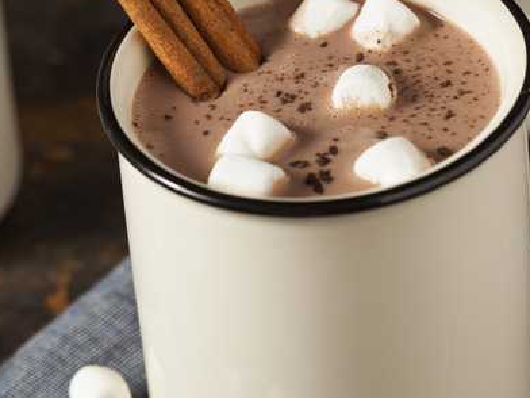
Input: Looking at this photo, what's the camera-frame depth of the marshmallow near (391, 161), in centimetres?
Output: About 39.3 centimetres.
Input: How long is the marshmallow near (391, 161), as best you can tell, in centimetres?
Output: About 1.4 centimetres.
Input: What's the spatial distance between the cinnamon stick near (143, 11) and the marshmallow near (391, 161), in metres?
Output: About 0.065 metres.
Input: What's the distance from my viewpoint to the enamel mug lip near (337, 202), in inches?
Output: About 14.9 inches.
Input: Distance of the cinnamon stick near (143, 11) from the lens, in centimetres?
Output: About 42.4 centimetres.
